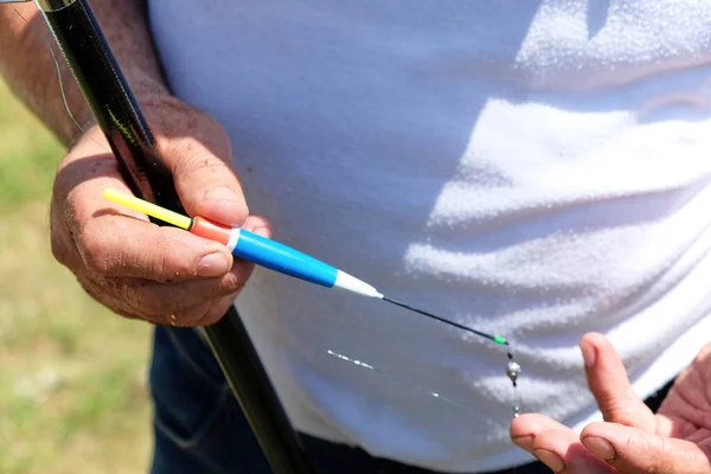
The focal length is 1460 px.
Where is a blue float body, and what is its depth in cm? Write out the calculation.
Location: (283, 260)
Edge pixels: (237, 242), (334, 279)
Size in pixels = sqrt((334 - 237)^2 + (279 - 242)^2) = 104 px
Real size: about 4.9 cm
Distance from the camera = focal length * real size / size in pixels = 1460 * 4.9 / 104 = 68.8 cm
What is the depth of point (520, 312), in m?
0.755
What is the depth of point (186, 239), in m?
0.666
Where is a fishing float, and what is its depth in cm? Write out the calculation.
Location: (275, 256)
Edge pixels: (104, 192), (506, 345)
Size in pixels = sqrt((506 - 104)^2 + (345 - 192)^2) = 430 px
Real size: about 20.1 cm
Distance from the camera = focal length * real size / size in pixels = 1460 * 20.1 / 430 = 68.2 cm
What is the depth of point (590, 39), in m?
0.715
